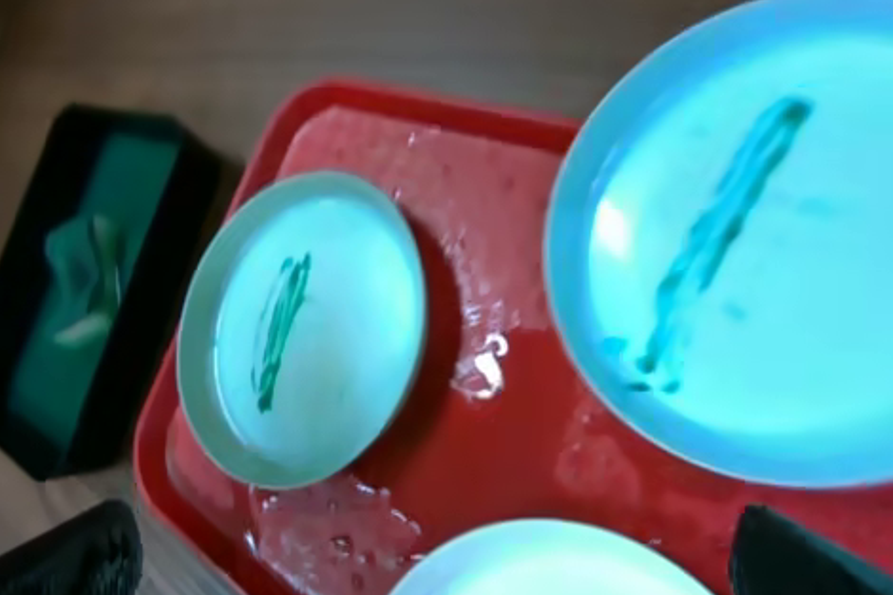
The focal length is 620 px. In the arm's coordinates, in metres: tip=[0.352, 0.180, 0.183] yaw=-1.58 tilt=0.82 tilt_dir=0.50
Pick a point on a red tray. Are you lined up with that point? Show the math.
Red tray: at (506, 447)
Spot straight below the gripper: (648, 496)
Offset right in the picture ≈ -0.063 m
Offset up in the picture ≈ 0.020 m
Picture right, in the arm's axes = (cos(yaw), sin(yaw)) = (cos(-1.58), sin(-1.58)) = (-0.009, -1.000)
Picture up, in the arm's axes = (-sin(yaw), cos(yaw)) = (1.000, -0.009)
Move = offset right × picture right + offset up × picture up = -0.063 × (-0.009, -1.000) + 0.020 × (1.000, -0.009) = (0.021, 0.063) m
New position = tip + move = (0.352, 0.180) + (0.021, 0.063) = (0.373, 0.243) m
Length of the move = √(0.021² + 0.063²) = 0.066 m
Lined up (within 0.02 m)? 0.066 ≥ 0.02, so no
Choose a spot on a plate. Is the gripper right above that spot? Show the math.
Plate: at (303, 308)
Spot straight below the gripper: (648, 496)
Offset right in the picture ≈ -0.192 m
Offset up in the picture ≈ 0.103 m
Picture right, in the arm's axes = (cos(yaw), sin(yaw)) = (cos(-1.58), sin(-1.58)) = (-0.009, -1.000)
Picture up, in the arm's axes = (-sin(yaw), cos(yaw)) = (1.000, -0.009)
Move = offset right × picture right + offset up × picture up = -0.192 × (-0.009, -1.000) + 0.103 × (1.000, -0.009) = (0.105, 0.191) m
New position = tip + move = (0.352, 0.180) + (0.105, 0.191) = (0.457, 0.371) m
Length of the move = √(0.105² + 0.191²) = 0.218 m
Lined up (within 0.02 m)? 0.218 ≥ 0.02, so no
